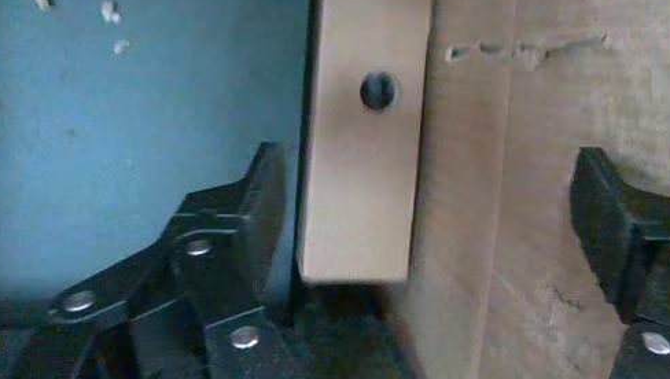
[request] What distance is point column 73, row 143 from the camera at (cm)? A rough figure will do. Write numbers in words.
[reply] Thirty centimetres
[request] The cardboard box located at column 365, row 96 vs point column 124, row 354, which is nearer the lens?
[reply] Point column 124, row 354
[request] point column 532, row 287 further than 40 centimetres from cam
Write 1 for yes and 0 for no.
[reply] 0
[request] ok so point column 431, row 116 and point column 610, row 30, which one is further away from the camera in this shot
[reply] Point column 431, row 116
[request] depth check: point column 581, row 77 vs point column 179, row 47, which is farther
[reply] Point column 179, row 47
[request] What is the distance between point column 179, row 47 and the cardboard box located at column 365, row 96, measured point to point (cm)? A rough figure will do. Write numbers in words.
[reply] Ten centimetres
